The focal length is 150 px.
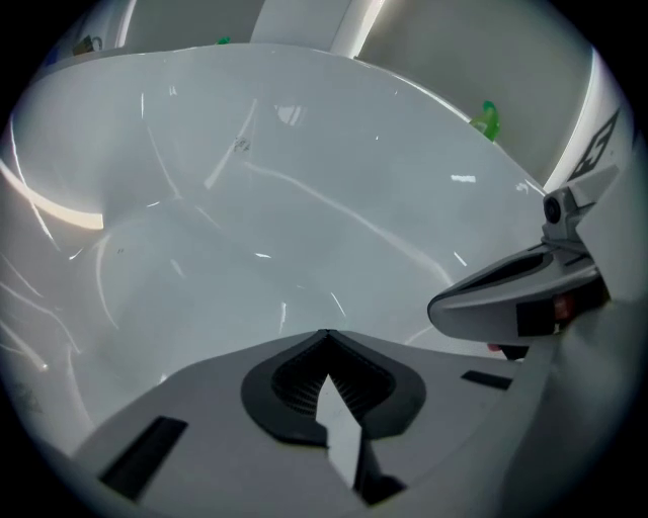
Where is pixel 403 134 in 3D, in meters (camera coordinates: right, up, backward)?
(0.113, 0.179, -0.170)

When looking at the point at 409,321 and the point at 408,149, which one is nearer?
the point at 408,149

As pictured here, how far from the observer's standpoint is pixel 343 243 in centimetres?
28.2

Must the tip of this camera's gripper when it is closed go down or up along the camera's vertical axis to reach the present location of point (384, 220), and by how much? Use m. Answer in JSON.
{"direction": "up", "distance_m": 0.118}

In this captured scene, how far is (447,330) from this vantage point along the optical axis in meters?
0.082

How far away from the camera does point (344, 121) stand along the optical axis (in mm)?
184

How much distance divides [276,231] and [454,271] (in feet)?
1.096

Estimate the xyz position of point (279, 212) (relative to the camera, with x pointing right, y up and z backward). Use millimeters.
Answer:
(-87, 87, -282)

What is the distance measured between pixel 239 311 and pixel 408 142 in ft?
1.300

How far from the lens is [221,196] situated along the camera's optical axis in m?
0.288

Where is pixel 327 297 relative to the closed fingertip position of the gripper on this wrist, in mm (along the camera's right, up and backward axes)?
(-3, -28, -191)

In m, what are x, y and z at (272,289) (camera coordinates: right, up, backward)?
(-0.102, -0.063, -0.287)

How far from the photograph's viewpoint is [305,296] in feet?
0.968

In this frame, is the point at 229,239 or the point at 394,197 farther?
the point at 229,239

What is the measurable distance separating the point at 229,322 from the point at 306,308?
5.91 inches

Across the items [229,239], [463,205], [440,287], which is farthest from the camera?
[229,239]

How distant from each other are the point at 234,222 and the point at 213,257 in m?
0.089

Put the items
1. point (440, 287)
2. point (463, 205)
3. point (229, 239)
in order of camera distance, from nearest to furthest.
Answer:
point (463, 205), point (440, 287), point (229, 239)

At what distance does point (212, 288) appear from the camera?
25.6 cm

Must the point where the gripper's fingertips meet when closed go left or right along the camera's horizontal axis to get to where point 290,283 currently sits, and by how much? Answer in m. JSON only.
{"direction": "left", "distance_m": 0.078}

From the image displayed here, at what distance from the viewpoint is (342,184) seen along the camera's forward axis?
23.9 centimetres

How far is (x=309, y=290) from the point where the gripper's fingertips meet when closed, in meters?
0.194

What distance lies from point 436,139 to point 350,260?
0.247 metres

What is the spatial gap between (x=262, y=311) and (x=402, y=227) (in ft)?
0.954

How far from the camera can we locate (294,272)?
302 millimetres

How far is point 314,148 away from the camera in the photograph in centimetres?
21.8

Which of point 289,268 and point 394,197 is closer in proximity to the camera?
point 394,197
